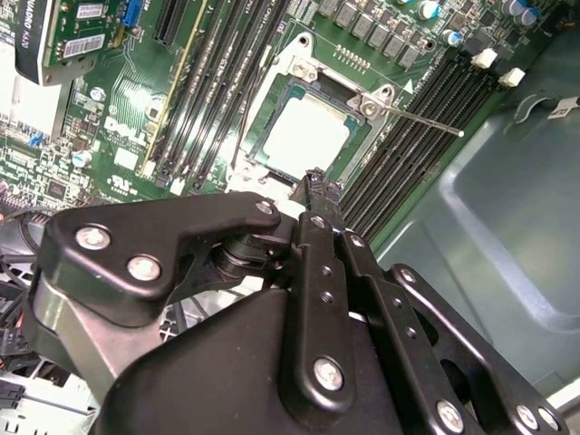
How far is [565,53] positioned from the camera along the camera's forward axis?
18.4 cm

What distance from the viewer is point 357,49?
0.646 feet

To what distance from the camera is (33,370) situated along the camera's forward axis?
0.23 metres

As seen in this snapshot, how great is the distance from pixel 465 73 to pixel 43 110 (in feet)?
0.79

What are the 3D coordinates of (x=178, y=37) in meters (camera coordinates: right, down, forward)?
(-0.060, -0.096, 0.194)

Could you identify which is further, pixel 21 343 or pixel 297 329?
pixel 21 343

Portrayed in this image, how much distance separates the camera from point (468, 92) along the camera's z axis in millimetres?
206

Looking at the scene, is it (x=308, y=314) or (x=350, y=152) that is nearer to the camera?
(x=308, y=314)

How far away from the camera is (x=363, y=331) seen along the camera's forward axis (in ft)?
0.30

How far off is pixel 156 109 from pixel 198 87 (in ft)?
0.10

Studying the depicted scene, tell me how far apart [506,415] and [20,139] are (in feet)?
0.91

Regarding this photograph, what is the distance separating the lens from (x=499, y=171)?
196mm

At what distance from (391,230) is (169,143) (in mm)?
162

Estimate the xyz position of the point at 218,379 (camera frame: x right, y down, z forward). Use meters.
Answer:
(-0.012, 0.028, 0.061)

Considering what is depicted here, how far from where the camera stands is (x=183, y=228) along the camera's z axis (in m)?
0.09

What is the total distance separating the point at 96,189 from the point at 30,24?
130 mm

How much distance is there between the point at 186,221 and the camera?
90 millimetres

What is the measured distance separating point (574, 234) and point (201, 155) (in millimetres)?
195

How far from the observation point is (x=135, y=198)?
0.25 meters

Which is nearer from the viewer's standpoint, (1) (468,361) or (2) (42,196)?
(1) (468,361)

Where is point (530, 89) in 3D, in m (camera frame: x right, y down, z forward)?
(0.134, -0.070, 0.197)

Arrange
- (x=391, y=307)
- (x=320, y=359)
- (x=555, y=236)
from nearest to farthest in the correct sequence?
(x=320, y=359)
(x=391, y=307)
(x=555, y=236)

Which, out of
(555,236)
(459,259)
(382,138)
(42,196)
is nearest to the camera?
(555,236)
